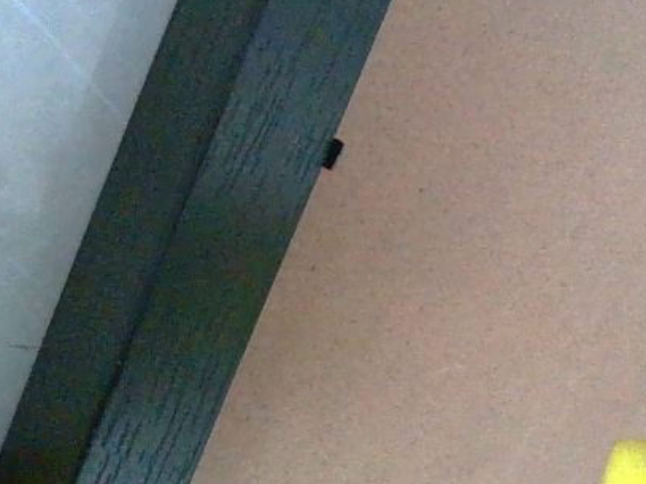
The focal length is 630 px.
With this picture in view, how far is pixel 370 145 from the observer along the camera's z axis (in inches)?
4.74

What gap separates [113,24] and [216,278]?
0.040 m

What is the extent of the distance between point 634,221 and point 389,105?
0.365 feet

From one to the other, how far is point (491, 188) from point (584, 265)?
5.6 centimetres

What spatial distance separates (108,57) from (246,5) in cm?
2.4

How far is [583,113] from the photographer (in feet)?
0.525

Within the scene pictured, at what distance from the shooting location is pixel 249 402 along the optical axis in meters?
0.121

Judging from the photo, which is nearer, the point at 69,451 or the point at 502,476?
the point at 69,451

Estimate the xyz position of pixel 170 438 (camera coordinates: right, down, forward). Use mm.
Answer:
(-20, 26, 81)

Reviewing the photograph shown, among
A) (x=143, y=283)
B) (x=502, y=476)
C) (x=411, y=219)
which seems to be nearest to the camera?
(x=143, y=283)

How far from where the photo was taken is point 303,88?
78 millimetres

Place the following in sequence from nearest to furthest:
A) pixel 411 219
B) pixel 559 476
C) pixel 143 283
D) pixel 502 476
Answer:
pixel 143 283, pixel 411 219, pixel 502 476, pixel 559 476

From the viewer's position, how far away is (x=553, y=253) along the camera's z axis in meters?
0.171

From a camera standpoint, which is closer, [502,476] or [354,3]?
[354,3]

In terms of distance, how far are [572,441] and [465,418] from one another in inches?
2.58

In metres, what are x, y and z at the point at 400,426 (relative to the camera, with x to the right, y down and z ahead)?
(0.019, 0.044, 0.152)

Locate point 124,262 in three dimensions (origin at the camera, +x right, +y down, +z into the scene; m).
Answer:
(-0.026, 0.003, 0.080)

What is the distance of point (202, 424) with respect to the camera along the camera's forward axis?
0.274ft

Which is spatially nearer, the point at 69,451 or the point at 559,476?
the point at 69,451

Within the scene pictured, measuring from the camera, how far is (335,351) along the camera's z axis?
0.131m

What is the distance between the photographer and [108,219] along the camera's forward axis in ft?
0.283

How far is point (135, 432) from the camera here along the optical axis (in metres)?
0.078

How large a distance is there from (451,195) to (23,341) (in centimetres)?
9.1
